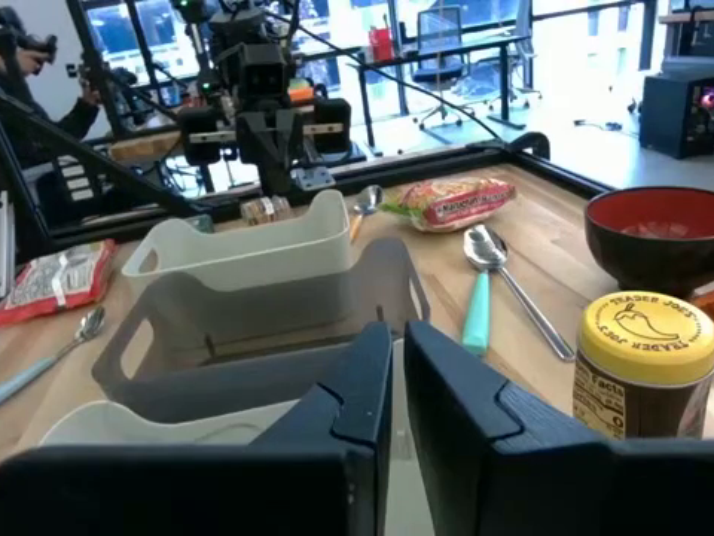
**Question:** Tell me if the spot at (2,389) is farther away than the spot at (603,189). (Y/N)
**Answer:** N

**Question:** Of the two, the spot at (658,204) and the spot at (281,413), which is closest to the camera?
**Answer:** the spot at (281,413)

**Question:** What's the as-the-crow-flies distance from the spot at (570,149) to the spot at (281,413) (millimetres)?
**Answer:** 3974 millimetres

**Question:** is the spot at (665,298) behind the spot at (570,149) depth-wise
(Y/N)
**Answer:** N

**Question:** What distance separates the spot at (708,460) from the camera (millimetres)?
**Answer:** 35 millimetres

